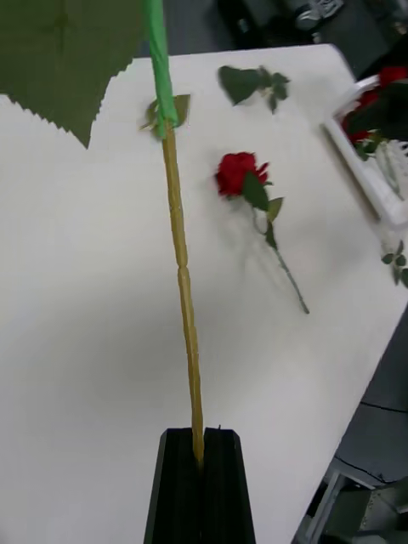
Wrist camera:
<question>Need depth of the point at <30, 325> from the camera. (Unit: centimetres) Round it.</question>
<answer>35 cm</answer>
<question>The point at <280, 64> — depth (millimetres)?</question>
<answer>815 mm</answer>
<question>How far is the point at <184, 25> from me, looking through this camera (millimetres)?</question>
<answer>1867 mm</answer>
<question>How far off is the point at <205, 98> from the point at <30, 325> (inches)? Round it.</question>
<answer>20 in</answer>
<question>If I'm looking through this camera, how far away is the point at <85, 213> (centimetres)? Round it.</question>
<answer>42 cm</answer>
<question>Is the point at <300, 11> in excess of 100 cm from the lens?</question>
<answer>yes</answer>
